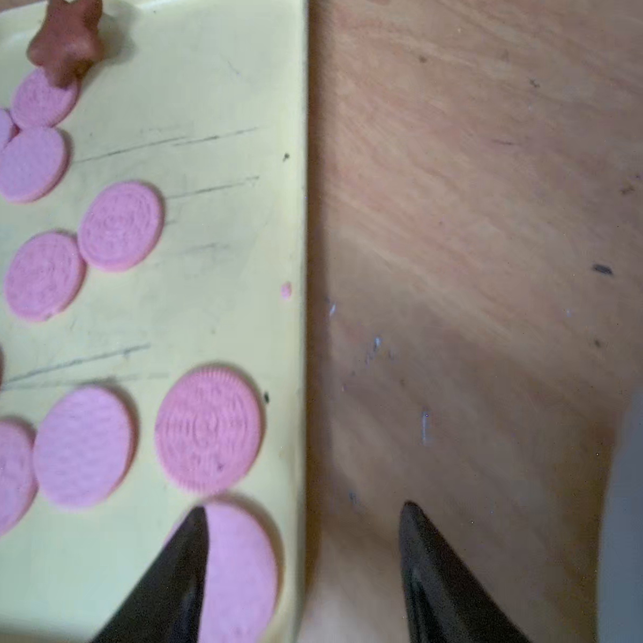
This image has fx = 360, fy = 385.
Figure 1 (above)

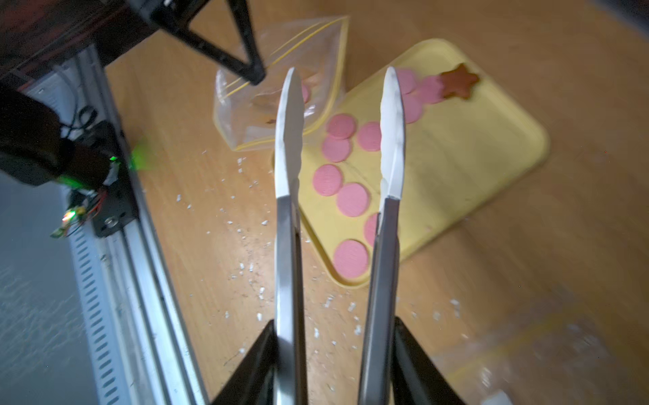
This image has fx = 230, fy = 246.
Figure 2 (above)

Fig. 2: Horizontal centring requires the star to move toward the left.
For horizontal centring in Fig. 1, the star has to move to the right.
